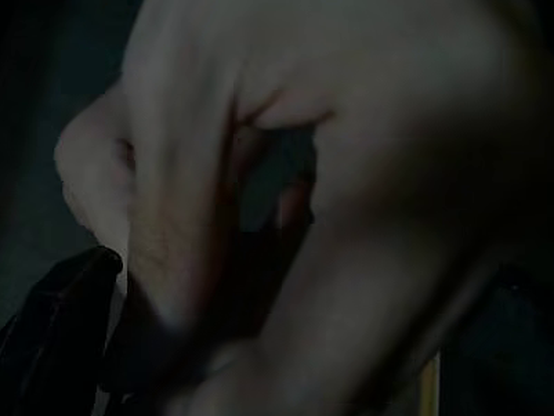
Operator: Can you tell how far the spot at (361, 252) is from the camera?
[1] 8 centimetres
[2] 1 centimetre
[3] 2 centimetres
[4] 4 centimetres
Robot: [1]
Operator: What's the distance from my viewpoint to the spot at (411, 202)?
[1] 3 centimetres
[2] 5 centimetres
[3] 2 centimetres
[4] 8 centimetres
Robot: [4]
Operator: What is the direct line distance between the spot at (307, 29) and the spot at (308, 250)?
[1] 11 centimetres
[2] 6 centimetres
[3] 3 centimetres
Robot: [3]
